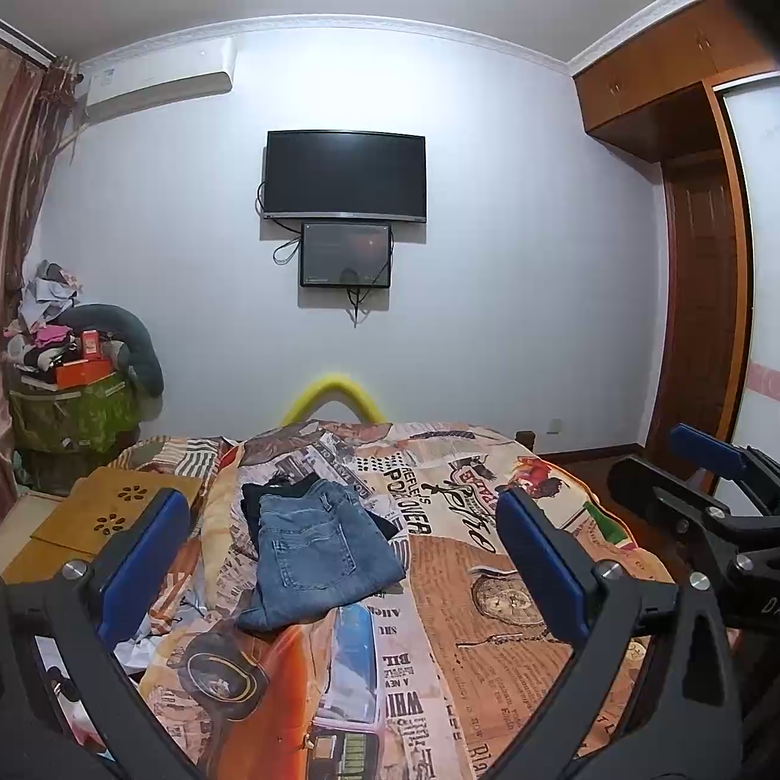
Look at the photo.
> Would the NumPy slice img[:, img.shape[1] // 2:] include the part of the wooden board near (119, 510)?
no
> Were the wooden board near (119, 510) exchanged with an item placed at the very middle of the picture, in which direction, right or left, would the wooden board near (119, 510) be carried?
right
